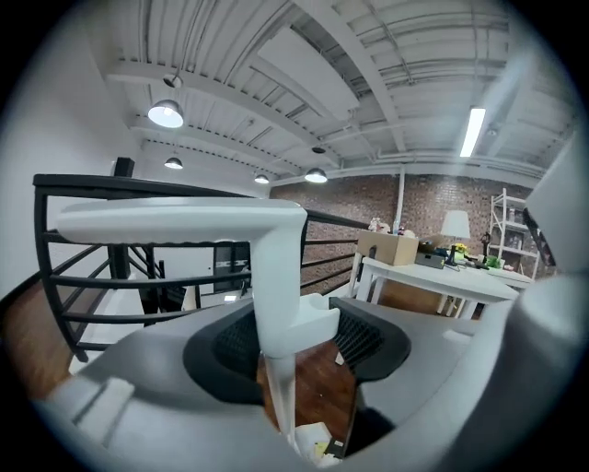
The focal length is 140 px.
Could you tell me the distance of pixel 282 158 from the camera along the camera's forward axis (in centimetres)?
426.5

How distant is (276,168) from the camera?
5541 mm

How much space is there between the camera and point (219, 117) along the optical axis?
2.431 meters

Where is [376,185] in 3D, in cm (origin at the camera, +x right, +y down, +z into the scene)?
(214.2, -120.7, 326.1)

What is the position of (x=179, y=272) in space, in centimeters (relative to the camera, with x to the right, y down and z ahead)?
(-439.0, 154.0, 426.2)

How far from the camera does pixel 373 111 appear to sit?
70.91 inches

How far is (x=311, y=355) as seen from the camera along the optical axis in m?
0.800

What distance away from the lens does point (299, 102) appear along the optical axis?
77.96 inches

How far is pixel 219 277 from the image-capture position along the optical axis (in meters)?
0.636

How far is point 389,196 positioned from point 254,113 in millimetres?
3470

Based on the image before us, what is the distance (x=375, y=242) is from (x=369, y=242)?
0.044 m

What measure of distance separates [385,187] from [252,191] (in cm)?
491.5

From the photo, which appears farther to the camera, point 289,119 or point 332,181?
point 332,181

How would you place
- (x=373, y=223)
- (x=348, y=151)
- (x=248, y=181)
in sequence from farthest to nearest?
1. (x=248, y=181)
2. (x=348, y=151)
3. (x=373, y=223)

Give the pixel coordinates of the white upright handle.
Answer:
[275, 303]

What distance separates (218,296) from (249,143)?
613.1cm

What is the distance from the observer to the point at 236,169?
507.3 cm

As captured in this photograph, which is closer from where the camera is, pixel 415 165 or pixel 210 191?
pixel 210 191
